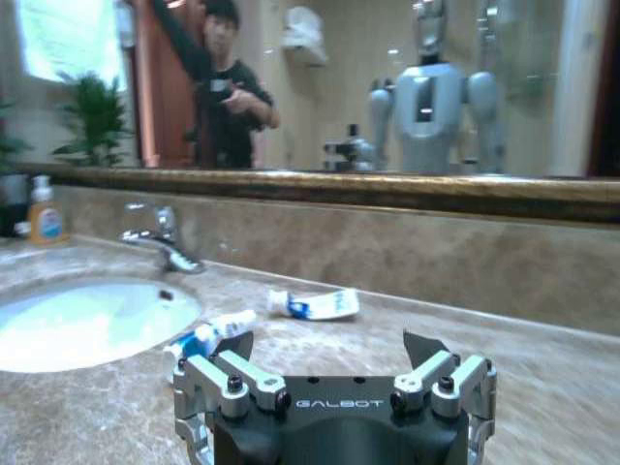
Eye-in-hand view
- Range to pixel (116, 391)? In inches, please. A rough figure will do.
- The camera is 14 inches from pixel (116, 391).
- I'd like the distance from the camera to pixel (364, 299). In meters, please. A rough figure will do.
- 0.60 meters from the camera.
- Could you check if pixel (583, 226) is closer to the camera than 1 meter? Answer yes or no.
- yes
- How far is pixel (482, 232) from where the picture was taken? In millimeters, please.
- Roughly 537 millimeters.
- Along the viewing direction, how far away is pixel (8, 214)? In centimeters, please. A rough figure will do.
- That's 105 centimeters.
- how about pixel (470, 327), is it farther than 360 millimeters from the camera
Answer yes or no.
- yes
